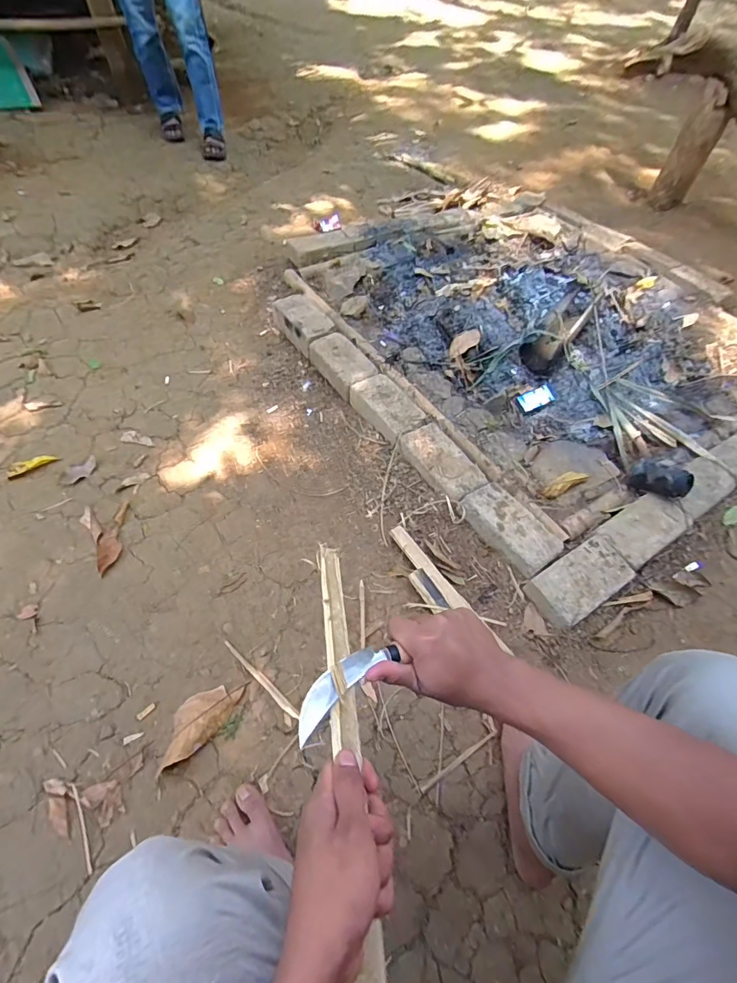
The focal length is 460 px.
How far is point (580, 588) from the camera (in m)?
0.879
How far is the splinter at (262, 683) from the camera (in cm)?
82.3
